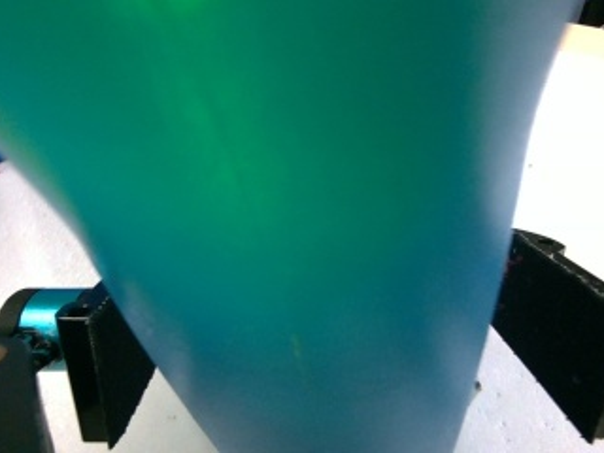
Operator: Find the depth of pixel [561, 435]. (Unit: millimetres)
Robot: 134 mm
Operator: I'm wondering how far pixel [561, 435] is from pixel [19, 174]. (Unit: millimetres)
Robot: 341 mm
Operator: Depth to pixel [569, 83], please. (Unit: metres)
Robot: 0.265 m
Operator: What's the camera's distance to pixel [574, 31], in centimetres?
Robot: 31.1 cm
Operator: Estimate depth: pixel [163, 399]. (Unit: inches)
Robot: 6.3 in
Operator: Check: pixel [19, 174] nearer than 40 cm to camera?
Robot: Yes
